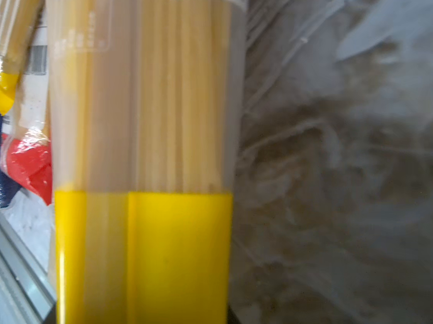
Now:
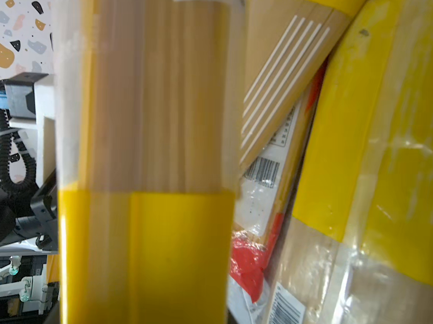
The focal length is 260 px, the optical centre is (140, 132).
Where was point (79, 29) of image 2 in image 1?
moved
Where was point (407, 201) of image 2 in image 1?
hidden
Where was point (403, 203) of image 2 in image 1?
hidden
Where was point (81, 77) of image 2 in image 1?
moved
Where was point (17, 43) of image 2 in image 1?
out of view
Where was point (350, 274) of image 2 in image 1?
hidden
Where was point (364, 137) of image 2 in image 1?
out of view
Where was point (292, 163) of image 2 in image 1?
hidden
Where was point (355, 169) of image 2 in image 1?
hidden
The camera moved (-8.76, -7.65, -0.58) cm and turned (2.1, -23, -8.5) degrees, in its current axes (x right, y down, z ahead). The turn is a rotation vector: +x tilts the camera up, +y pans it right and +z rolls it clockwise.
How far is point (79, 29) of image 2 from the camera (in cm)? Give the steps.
Same point in image 1: it moved, so can't triangulate
Depth ≈ 6.2 cm
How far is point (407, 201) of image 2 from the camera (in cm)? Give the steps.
Same point in image 1: hidden, so can't triangulate
Depth ≈ 12.8 cm
